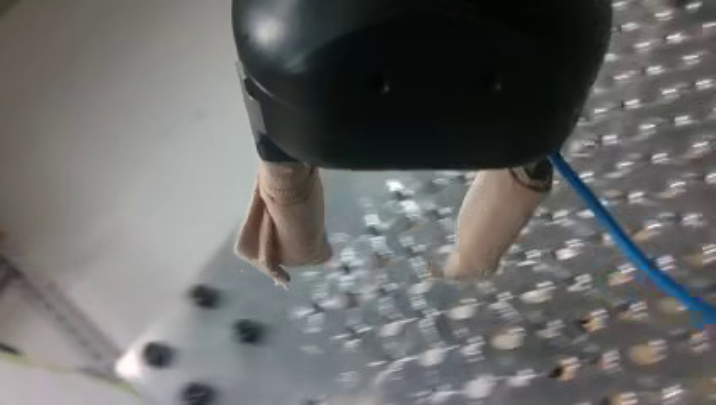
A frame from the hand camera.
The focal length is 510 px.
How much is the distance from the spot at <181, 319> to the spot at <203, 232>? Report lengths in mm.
917 mm
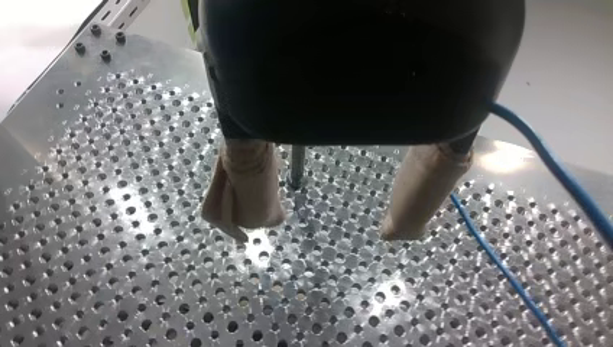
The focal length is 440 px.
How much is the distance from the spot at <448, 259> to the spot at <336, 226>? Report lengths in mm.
98 mm
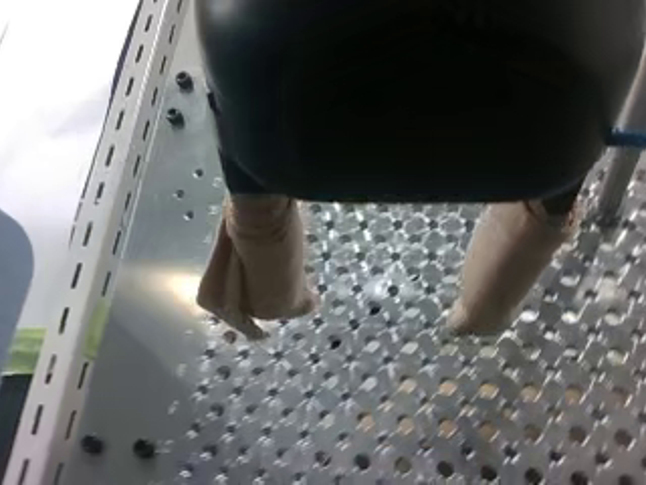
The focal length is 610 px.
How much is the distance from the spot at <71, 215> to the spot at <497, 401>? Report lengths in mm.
564 mm
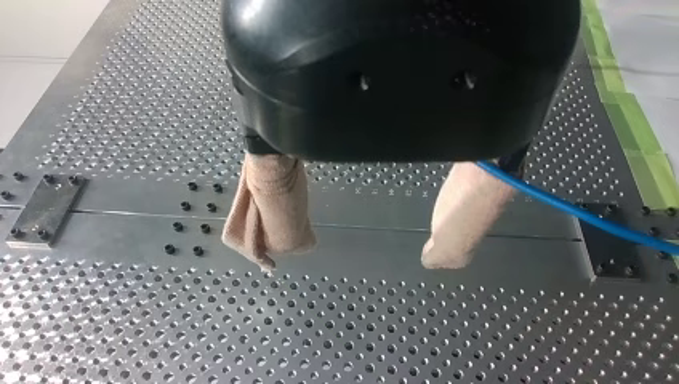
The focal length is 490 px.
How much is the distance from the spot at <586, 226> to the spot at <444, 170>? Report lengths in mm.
164 mm
